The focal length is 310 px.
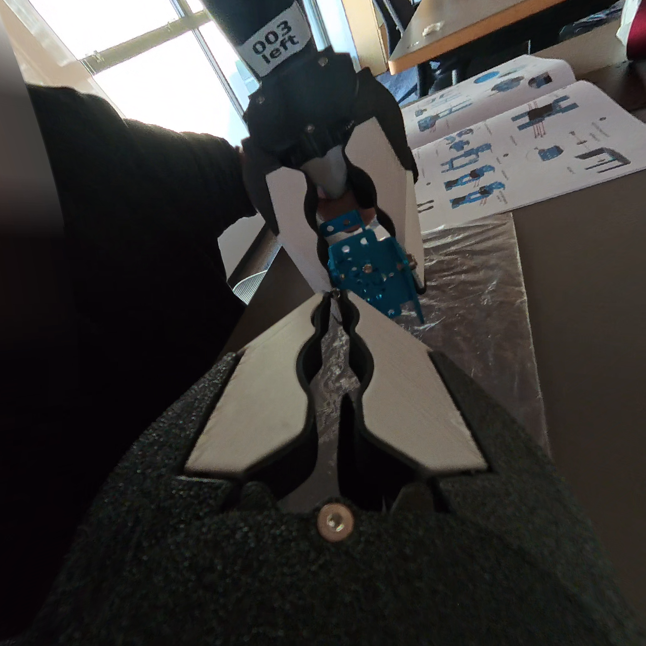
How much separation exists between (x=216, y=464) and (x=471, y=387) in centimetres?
6.5

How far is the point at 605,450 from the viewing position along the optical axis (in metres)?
0.14

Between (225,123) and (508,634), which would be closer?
(508,634)

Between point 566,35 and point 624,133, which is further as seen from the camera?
point 566,35

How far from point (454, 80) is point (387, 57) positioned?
3624 mm

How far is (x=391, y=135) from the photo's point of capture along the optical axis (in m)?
0.17

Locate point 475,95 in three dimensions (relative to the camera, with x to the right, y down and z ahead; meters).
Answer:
(0.224, -0.333, 0.444)

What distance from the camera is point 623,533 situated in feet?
0.40

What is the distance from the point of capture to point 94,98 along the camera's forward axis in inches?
12.50

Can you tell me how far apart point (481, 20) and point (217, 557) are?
110.3 centimetres

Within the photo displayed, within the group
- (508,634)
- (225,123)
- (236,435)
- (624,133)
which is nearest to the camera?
(508,634)

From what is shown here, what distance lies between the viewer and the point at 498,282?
0.763 feet

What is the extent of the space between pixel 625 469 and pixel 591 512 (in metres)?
0.03

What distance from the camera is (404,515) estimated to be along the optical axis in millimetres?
51

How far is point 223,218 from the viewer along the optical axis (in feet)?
1.37

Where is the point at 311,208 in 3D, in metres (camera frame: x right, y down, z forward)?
(-0.006, -0.068, 0.185)

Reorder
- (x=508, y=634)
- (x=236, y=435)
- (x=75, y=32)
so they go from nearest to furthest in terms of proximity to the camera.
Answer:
(x=508, y=634) < (x=236, y=435) < (x=75, y=32)

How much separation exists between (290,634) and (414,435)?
41 millimetres

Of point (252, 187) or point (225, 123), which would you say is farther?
point (225, 123)

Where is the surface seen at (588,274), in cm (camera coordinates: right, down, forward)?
(18.4, -3.3, 20.4)

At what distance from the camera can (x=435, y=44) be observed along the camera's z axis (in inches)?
31.12

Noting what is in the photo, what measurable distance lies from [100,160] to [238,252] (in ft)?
6.48

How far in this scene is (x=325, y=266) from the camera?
169mm
